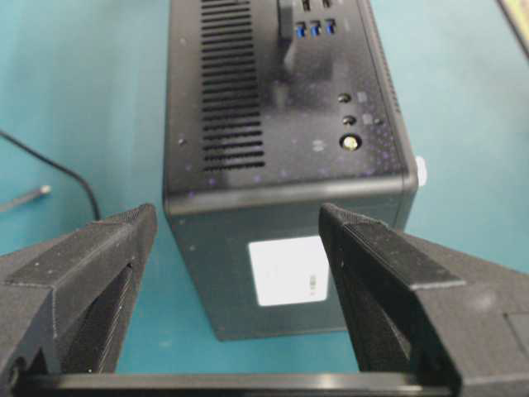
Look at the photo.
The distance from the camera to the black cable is 50.2 cm.
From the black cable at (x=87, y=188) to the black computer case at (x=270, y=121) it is 29.4 cm.
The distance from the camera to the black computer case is 26.3 cm.
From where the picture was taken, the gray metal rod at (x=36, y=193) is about 49.4 cm away.
